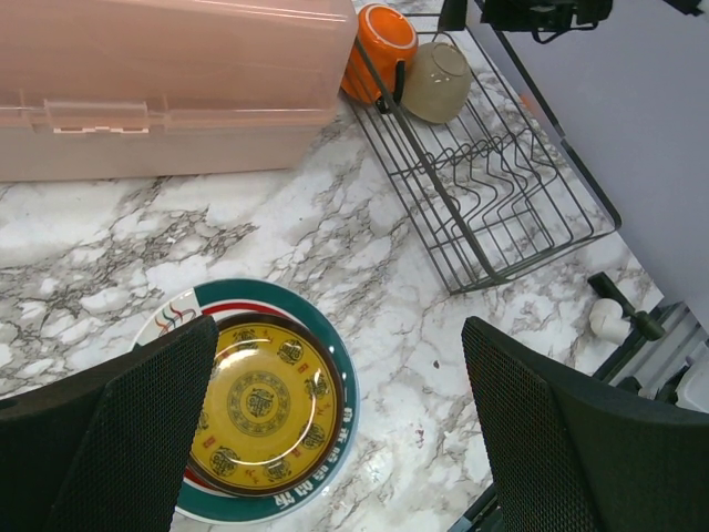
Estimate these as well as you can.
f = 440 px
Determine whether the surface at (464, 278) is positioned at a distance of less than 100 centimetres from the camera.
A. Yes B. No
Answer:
A.
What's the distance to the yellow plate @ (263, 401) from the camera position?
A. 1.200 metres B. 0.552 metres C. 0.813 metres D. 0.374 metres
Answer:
D.
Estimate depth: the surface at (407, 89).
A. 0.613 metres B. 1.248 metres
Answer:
A.
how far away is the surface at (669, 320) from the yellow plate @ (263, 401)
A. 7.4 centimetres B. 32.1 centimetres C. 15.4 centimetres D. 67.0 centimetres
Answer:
D.
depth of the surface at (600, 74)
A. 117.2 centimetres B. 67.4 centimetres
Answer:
B.
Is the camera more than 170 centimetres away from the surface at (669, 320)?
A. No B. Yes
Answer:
A.
